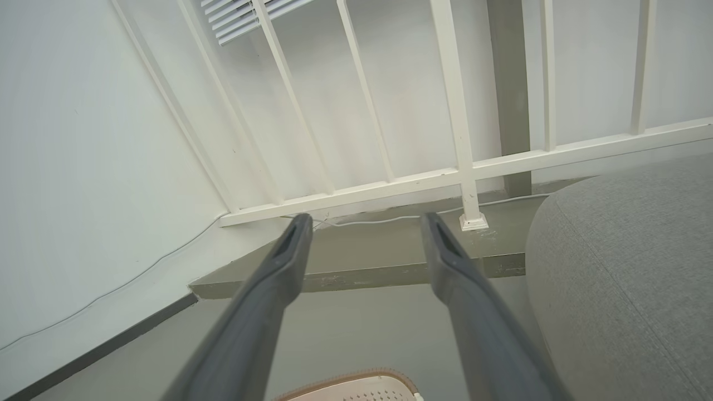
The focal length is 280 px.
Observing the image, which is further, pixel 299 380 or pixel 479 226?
pixel 479 226

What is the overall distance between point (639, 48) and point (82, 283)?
156.4cm

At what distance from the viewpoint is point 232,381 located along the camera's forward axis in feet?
0.18

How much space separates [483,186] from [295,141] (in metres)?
0.70

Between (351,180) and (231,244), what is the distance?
51.4 cm

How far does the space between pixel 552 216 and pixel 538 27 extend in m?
0.59

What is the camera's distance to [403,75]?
33.92 inches

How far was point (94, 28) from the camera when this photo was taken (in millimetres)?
686

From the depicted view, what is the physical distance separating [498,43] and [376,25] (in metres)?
0.35

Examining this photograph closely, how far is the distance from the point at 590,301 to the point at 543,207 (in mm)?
181

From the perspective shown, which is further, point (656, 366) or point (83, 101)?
point (83, 101)

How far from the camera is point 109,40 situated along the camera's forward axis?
707 millimetres

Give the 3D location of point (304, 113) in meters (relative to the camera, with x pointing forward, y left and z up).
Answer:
(0.733, 0.144, 0.231)

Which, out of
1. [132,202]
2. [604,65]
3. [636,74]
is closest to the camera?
[636,74]

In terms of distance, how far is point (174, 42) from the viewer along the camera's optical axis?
778 millimetres

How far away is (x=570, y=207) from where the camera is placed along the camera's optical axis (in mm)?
360

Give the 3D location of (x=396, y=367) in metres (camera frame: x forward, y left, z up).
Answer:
(0.559, -0.080, -0.349)

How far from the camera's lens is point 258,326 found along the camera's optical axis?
0.217 feet

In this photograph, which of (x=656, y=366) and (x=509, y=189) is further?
(x=509, y=189)

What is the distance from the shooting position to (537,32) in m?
0.69

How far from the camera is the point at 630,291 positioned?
23.9cm

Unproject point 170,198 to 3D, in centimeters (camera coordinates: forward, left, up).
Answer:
(87.4, 61.1, 0.3)

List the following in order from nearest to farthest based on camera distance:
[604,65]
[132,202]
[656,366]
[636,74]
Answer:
[656,366] → [636,74] → [604,65] → [132,202]
